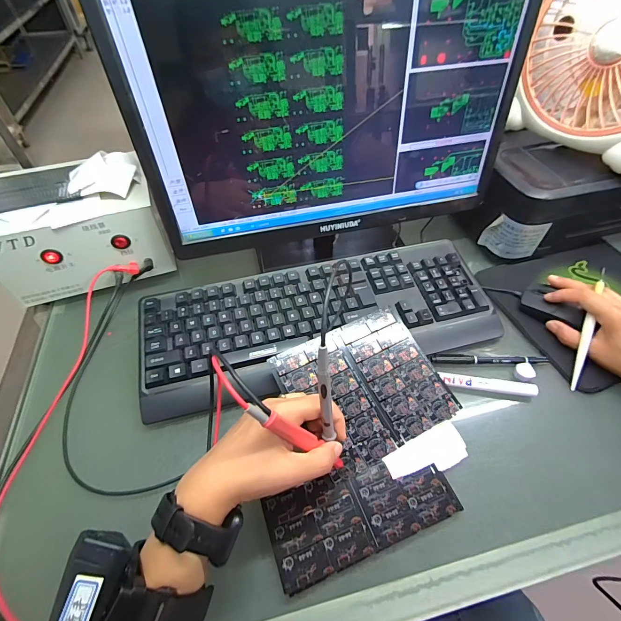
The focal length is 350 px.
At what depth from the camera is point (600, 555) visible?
12.07 inches

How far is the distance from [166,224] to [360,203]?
0.251 meters

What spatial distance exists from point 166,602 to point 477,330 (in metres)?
0.415

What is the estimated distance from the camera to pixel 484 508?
0.330m

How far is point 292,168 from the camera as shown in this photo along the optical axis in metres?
0.414

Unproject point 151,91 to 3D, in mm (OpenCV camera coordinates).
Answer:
(-153, -212, 336)

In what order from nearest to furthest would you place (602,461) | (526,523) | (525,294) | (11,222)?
1. (526,523)
2. (602,461)
3. (11,222)
4. (525,294)

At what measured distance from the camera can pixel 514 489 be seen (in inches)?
13.33

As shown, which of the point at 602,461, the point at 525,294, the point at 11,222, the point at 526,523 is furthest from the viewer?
the point at 525,294

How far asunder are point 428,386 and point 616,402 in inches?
8.51

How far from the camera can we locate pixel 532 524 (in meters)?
0.321

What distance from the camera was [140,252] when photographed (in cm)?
47.1

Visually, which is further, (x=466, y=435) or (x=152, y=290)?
(x=152, y=290)

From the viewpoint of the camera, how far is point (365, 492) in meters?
0.326

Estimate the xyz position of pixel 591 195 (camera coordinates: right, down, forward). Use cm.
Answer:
(37.4, -15.3, 46.1)

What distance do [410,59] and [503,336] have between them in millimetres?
347

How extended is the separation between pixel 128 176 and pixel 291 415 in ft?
1.218

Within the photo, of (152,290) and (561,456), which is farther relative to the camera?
(152,290)

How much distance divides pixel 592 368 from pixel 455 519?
0.817 ft

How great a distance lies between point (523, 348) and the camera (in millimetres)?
442

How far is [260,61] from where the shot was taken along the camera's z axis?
0.339 m

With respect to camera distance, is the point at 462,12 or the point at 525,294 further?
the point at 525,294

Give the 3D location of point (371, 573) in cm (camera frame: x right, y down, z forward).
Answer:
(5.2, 22.5, 29.7)
